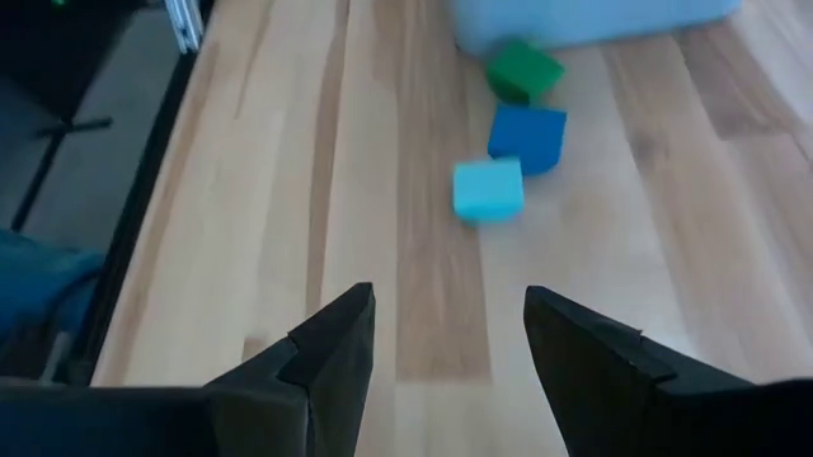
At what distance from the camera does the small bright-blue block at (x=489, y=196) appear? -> That's 21.5 centimeters.
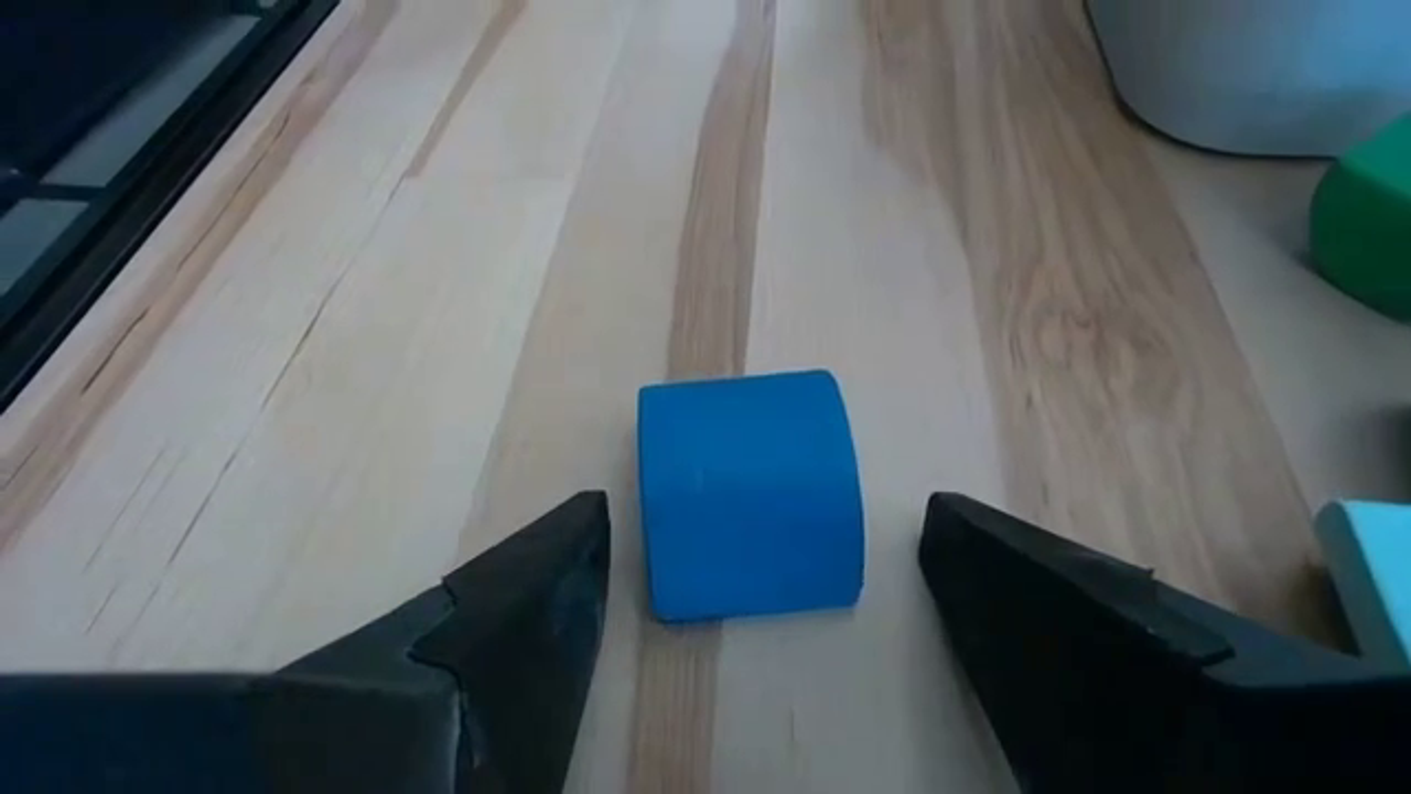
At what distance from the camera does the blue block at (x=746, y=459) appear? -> That's 8.7 centimeters.
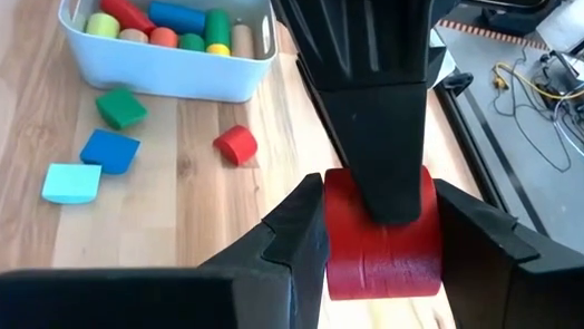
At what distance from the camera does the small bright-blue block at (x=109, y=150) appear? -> That's 32.0 centimeters.
